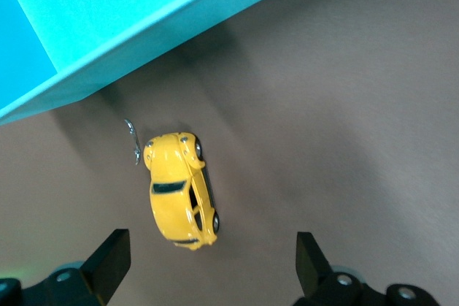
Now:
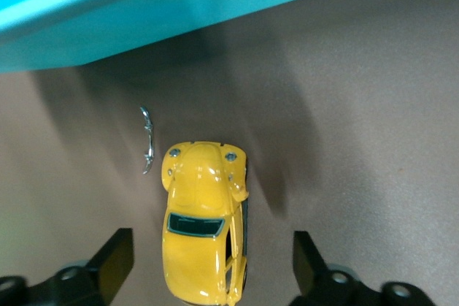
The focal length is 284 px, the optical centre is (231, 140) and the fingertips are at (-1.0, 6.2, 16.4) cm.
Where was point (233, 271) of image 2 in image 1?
[201, 215]
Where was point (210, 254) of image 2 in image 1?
[180, 203]
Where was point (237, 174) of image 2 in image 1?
[190, 149]
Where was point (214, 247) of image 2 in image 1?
[182, 198]
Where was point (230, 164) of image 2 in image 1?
[184, 144]
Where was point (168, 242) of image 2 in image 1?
[154, 200]
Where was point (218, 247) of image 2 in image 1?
[184, 197]
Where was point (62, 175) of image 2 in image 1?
[83, 179]
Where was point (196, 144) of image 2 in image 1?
[163, 136]
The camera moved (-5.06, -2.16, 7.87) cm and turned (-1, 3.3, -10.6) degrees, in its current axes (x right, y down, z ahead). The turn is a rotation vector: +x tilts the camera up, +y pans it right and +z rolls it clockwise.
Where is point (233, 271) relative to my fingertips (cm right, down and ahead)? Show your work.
Match in image 1: (201, 215)
Lens distortion: small
Corrected for the turn = (201, 215) rotated by (1, -3.3, 10.6) degrees = (172, 202)
Disparity in y = 202 - 271 = -69 px
Pixels from centre = 202 - 140 = 62 px
Depth = (focal length * move down - pixels from centre * move ahead) / disparity = (284 * (-2.16) - 62 * 7.87) / (-69) = (-613.44 - 487.94) / (-69) = -1101.38 / (-69) = 16.0 cm
Right of the camera = (x - centre x) * depth / focal length = (233 - 231) * 16.0 / 284 = 0.1 cm
Down from the camera = (y - centre y) * depth / focal length = (271 - 140) * 16.0 / 284 = 7.4 cm
Offset = (right, down, depth) - fingertips = (0.1, 7.4, 16.0) - (-1.0, 6.2, 16.4) = (1.1, 1.2, -0.4) cm
Between the fingers? maybe
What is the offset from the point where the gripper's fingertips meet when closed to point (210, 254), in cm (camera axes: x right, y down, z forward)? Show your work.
Match in image 1: (180, 203)
Lens distortion: small
Corrected for the turn = (180, 203) rotated by (1, -3.3, 10.6) degrees = (153, 187)
Disparity in y = 187 - 254 = -67 px
Pixels from centre = 187 - 140 = 47 px
Depth = (focal length * move down - pixels from centre * move ahead) / disparity = (284 * (-2.16) - 47 * 7.87) / (-67) = (-613.44 - 369.89) / (-67) = -983.33 / (-67) = 14.7 cm
Right of the camera = (x - centre x) * depth / focal length = (210 - 231) * 14.7 / 284 = -1.1 cm
Down from the camera = (y - centre y) * depth / focal length = (254 - 140) * 14.7 / 284 = 5.9 cm
Offset = (right, down, depth) - fingertips = (-1.1, 5.9, 14.7) - (-1.0, 6.2, 16.4) = (-0.1, -0.3, -1.7) cm
Between the fingers? yes
